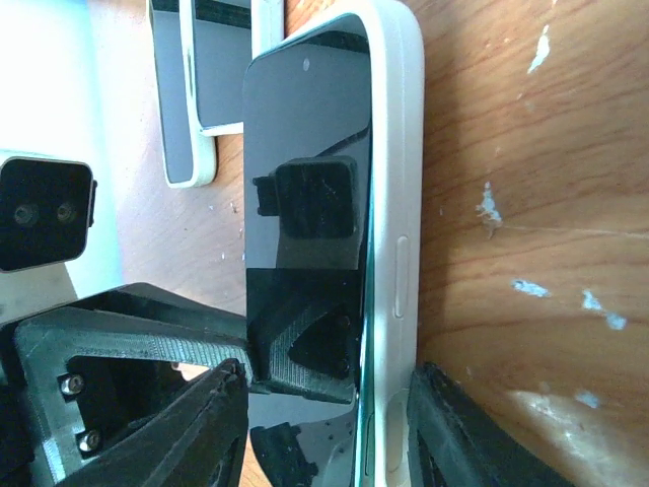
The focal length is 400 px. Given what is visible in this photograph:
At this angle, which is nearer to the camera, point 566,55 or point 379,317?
point 566,55

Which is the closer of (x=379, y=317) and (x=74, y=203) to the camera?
(x=379, y=317)

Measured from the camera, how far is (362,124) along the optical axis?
3.40 inches

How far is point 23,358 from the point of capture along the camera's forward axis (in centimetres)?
13.2

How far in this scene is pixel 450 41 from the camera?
0.085 meters

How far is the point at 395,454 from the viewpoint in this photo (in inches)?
3.72

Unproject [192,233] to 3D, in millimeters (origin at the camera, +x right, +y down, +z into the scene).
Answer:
(-87, -5, 263)

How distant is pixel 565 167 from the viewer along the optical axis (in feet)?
0.224

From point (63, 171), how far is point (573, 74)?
17.3 cm

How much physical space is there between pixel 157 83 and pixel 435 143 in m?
0.218

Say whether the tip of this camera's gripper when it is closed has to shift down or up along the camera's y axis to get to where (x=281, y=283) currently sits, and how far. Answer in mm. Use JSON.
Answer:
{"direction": "up", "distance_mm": 20}

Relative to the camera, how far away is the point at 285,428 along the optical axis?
0.129 metres

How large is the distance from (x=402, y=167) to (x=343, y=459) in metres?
0.079

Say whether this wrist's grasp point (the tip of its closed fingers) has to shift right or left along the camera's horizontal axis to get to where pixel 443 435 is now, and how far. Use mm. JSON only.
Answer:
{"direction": "right", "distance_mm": 20}

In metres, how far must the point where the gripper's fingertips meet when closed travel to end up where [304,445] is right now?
0.040

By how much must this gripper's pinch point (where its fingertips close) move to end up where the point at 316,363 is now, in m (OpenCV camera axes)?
(-0.004, 0.002, 0.017)

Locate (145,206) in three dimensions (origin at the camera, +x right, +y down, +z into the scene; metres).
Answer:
(-0.177, -0.035, 0.391)

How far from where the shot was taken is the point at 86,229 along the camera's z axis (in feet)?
0.568

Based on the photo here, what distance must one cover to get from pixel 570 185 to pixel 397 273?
0.036m

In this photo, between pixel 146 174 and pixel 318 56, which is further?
pixel 146 174

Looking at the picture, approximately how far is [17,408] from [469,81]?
170mm

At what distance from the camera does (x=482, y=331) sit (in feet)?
0.282

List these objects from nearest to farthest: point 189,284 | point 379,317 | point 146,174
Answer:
1. point 379,317
2. point 189,284
3. point 146,174

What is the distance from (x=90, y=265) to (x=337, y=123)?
68.5cm

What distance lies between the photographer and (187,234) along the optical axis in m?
0.275

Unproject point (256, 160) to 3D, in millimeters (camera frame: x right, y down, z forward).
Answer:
(-21, -25, 123)

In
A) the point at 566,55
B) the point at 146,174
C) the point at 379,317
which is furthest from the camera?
the point at 146,174
